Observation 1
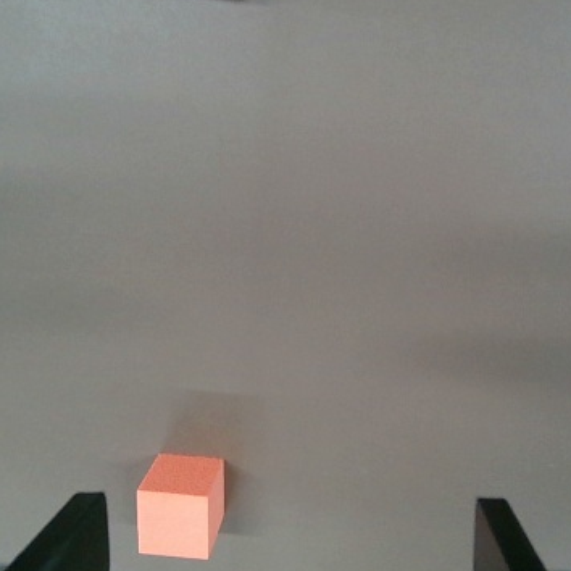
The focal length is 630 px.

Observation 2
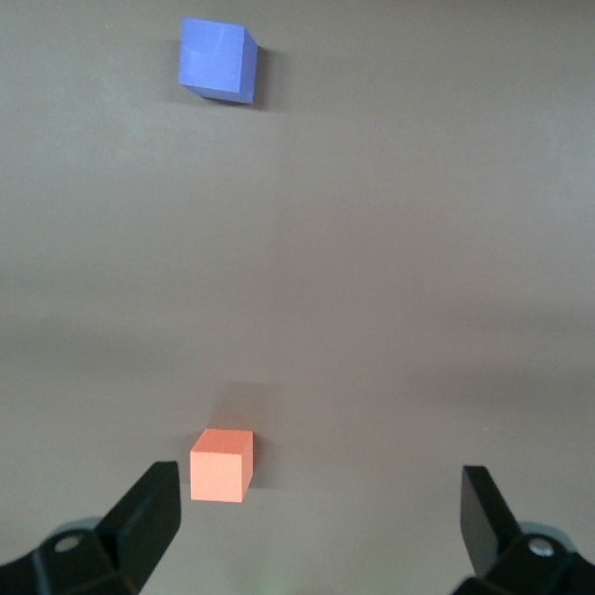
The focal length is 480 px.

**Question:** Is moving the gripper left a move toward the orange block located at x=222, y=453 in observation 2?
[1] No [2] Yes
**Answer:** [2] Yes

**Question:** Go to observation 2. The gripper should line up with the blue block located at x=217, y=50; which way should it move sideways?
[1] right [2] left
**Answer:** [2] left

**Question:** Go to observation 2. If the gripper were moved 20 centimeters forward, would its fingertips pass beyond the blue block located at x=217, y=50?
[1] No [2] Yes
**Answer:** [1] No

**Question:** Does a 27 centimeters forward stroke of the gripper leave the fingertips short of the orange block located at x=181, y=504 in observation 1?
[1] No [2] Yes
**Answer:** [2] Yes

